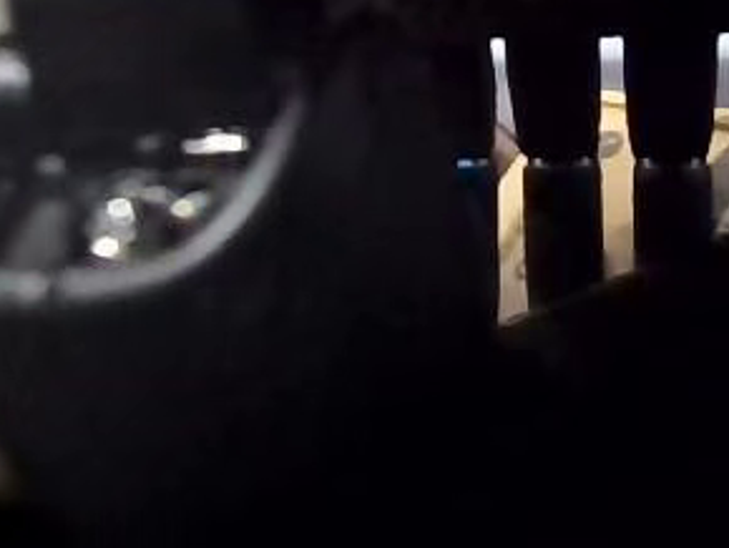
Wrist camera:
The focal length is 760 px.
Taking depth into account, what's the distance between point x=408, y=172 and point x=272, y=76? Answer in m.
About 0.018 meters, straight-line.
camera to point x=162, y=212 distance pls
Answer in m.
Its depth is about 0.066 meters.
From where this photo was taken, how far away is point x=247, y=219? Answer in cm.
It's about 6.5 centimeters away.
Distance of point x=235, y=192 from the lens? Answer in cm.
Its depth is about 6.4 centimeters.
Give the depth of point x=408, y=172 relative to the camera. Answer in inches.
3.0 inches, roughly.
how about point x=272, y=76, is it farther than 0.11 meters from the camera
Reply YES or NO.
NO
